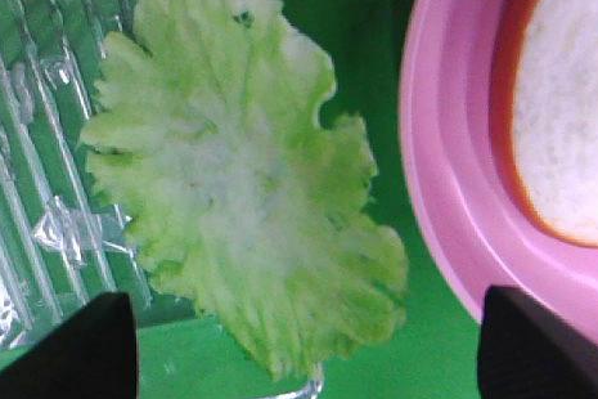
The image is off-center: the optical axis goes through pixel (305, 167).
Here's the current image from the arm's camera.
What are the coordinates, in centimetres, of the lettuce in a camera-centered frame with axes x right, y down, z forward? (-1.5, 0.7, 16.2)
